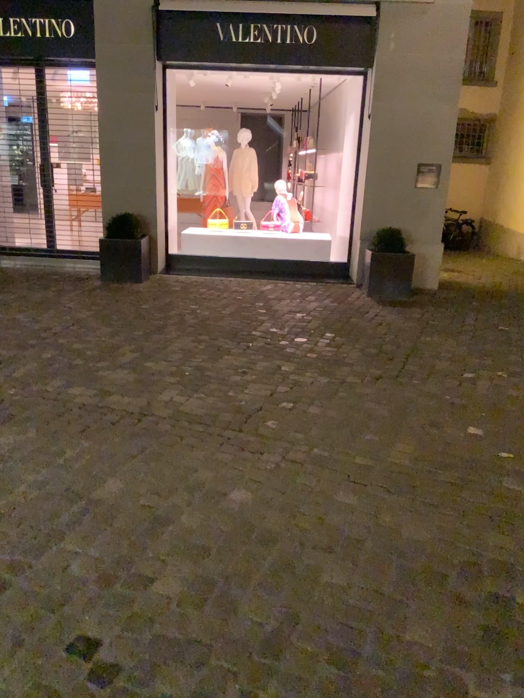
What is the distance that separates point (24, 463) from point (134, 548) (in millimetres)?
887

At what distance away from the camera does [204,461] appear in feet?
9.36

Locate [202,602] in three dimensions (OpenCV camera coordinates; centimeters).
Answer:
(-19, 85, 188)

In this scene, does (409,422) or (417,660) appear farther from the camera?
(409,422)

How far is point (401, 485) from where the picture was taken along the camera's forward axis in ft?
8.84

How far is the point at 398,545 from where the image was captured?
225cm

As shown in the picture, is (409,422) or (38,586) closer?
(38,586)

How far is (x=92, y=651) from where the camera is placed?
167 cm

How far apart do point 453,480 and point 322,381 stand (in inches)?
54.1

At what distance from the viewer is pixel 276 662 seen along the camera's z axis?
1.66 m

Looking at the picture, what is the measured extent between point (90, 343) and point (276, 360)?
1.50m

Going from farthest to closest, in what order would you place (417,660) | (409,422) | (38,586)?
(409,422), (38,586), (417,660)

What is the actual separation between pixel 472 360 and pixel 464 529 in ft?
7.57

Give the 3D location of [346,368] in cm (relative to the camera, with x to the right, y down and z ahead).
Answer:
(63, 20, 423)

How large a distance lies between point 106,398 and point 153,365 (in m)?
0.66

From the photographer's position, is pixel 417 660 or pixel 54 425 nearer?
pixel 417 660

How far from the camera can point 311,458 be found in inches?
115

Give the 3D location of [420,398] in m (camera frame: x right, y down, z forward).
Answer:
(1.03, 0.37, 3.73)

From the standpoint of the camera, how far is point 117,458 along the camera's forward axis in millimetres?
2824

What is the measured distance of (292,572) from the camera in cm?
206

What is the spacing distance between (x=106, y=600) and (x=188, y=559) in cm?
33

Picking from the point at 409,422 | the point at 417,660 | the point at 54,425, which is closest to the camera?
the point at 417,660

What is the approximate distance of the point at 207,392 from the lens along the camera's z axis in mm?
3730
